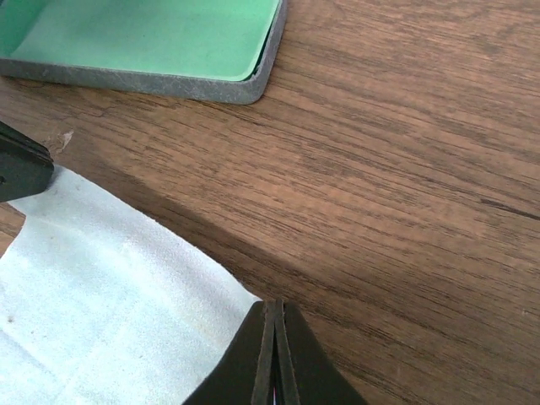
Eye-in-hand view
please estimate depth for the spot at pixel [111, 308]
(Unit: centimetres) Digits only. 12.1
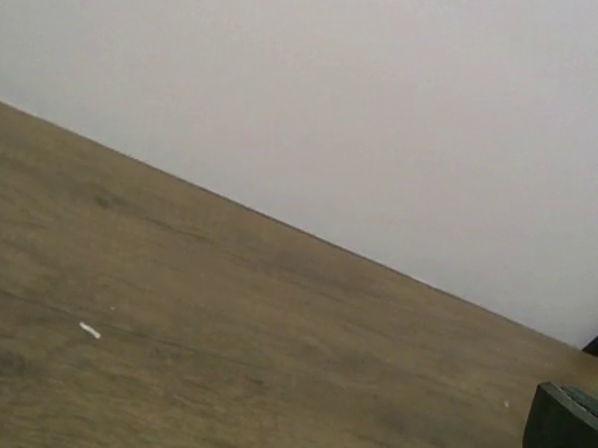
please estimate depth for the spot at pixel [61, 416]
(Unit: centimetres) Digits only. 30.2
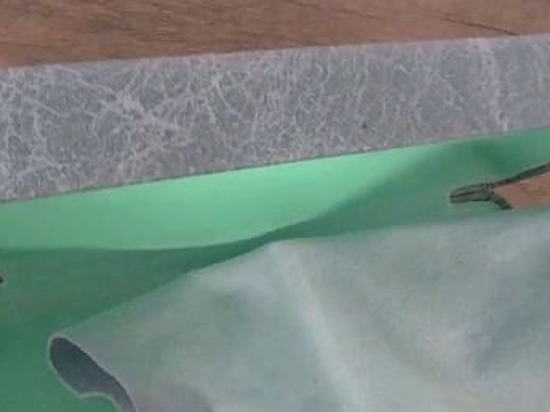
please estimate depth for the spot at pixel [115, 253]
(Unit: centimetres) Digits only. 13.1
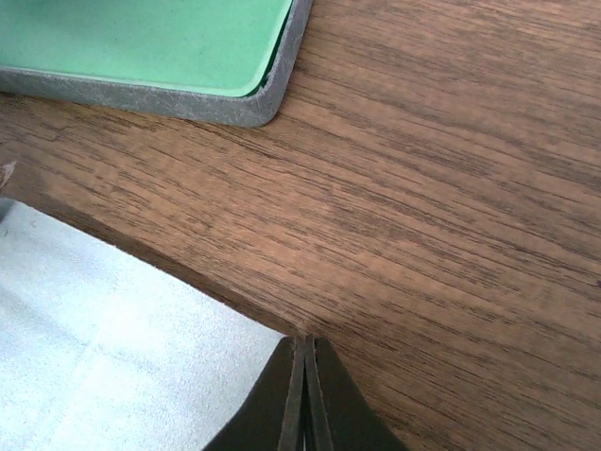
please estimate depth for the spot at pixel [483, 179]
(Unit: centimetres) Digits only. 10.8
